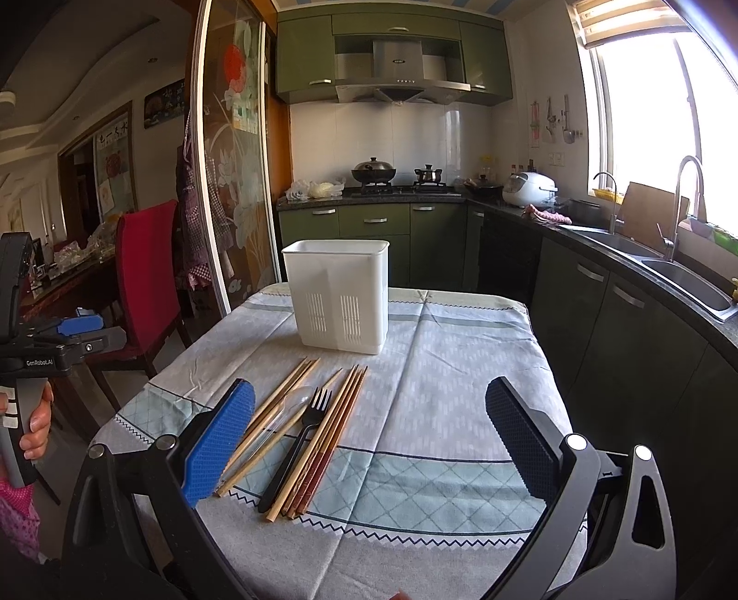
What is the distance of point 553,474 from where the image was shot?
0.185ft

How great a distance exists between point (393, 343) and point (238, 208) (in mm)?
1128

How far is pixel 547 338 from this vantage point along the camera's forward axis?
0.978 meters

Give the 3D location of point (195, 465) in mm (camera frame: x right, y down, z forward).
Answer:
(-50, 47, 63)

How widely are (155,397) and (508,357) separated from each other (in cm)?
53.7

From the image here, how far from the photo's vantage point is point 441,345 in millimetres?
429

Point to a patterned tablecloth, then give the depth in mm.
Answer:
[452,369], 377 mm

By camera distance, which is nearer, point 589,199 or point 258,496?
point 258,496

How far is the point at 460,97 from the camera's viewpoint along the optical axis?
172.6 cm

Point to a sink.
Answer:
[683, 277]

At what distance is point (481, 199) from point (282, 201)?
52.62 inches

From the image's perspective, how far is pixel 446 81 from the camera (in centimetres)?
142.6

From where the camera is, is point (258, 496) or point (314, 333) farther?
point (314, 333)

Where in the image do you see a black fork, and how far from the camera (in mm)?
(310, 425), 298 mm

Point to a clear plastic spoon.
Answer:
(295, 402)

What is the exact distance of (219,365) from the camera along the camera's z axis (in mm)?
403

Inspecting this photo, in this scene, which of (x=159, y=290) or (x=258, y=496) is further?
(x=159, y=290)

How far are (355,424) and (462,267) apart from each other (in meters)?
1.852

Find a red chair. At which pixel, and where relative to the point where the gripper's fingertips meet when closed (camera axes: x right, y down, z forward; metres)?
(148, 277), offset (-0.917, -0.150, 0.802)

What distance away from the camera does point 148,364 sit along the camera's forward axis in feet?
3.057

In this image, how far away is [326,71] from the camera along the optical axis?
4.771 feet

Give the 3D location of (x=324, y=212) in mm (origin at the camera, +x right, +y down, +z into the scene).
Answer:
(-273, -601, 1766)

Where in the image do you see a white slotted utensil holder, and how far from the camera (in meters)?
(340, 296), 0.383 meters
